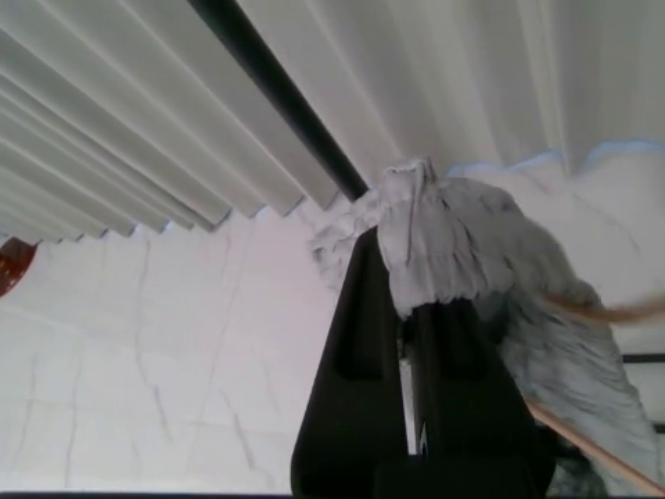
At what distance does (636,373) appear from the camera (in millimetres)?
939

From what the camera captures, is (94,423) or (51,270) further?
(51,270)

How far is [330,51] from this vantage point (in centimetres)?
104.2

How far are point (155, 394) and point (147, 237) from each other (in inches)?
29.30

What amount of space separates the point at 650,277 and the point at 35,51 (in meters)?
1.596

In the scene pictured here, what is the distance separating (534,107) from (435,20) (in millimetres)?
364

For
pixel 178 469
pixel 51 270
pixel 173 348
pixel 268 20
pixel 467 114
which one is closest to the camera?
pixel 268 20

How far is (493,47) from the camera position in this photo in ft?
3.234

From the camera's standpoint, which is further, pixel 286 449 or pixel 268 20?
pixel 286 449

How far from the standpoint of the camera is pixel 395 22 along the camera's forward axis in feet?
3.305

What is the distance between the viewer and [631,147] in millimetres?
1157

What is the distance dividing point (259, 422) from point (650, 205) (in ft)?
4.002

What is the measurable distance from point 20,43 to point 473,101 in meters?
1.140

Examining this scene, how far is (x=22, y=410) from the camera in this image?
1904mm

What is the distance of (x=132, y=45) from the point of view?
3.606 feet

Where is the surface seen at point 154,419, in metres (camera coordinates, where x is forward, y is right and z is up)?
(1.549, -0.598, -0.576)

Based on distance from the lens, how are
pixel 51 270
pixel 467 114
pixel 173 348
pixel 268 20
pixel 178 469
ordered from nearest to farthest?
pixel 268 20 → pixel 467 114 → pixel 178 469 → pixel 173 348 → pixel 51 270

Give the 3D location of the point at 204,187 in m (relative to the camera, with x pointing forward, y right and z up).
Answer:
(1.656, -0.457, 0.224)

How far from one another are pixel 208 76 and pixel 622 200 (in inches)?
43.56

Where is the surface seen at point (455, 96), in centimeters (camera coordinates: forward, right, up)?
(115.7, 32.4, 40.0)

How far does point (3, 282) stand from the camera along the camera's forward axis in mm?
2439

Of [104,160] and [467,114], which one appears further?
[104,160]

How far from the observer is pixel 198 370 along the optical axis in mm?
1554
